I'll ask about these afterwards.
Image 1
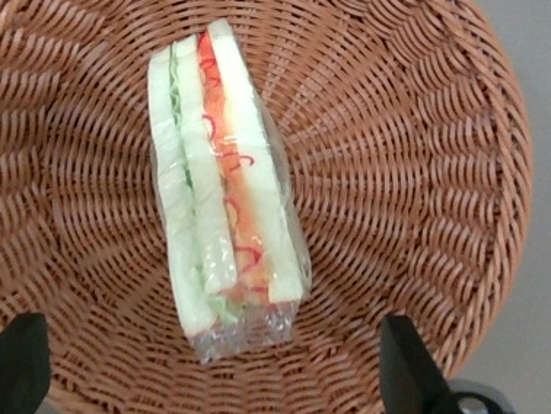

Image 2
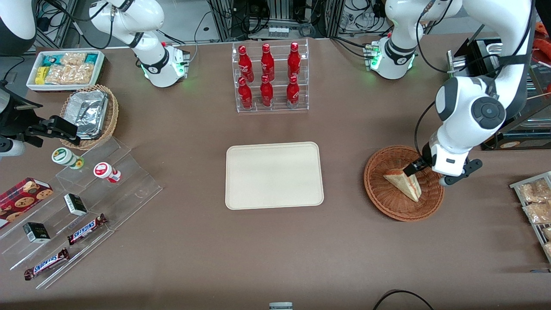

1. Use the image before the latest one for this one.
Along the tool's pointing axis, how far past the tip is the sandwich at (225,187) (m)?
0.064
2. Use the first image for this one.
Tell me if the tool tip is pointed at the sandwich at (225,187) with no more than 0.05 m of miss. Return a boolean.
true
